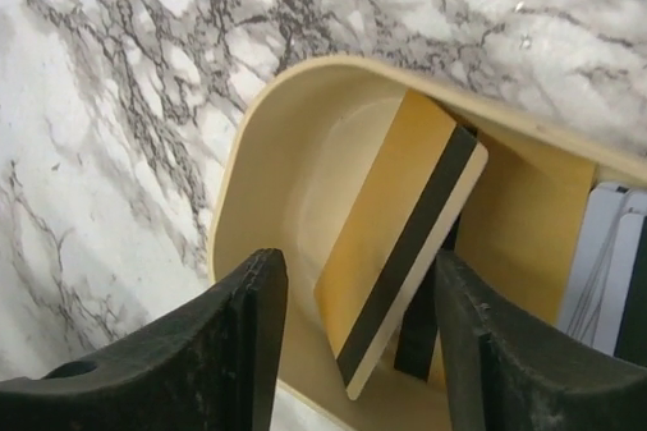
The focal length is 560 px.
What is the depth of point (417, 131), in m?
0.160
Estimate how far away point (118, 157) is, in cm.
25.5
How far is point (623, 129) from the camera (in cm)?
15.9
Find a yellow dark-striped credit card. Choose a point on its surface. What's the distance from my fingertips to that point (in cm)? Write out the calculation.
Where the fingertips would meet: at (358, 260), depth ≈ 14.9 cm
Yellow dark-striped credit card: at (428, 161), depth ≈ 15.6 cm
Ahead = object depth − fingertip depth = 15.6 − 14.9 = 0.7 cm
Right of the fingertips ≈ 2.0 cm
Down from the fingertips ≈ -2.7 cm
Distance = √(ahead² + right² + down²) = √(0.7² + 2.0² + (-2.7)²) = 3.4 cm
